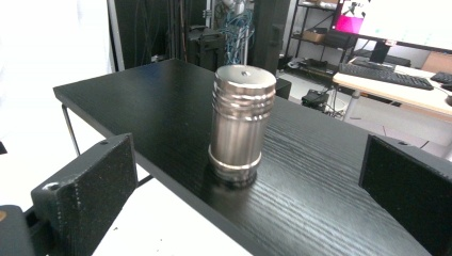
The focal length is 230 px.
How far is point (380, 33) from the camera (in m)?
1.255
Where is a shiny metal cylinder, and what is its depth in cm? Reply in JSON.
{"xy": [242, 125], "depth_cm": 15.0}
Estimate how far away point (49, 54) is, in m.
1.435
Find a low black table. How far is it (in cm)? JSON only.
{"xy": [160, 100], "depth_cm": 27.9}
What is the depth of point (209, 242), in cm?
36.0
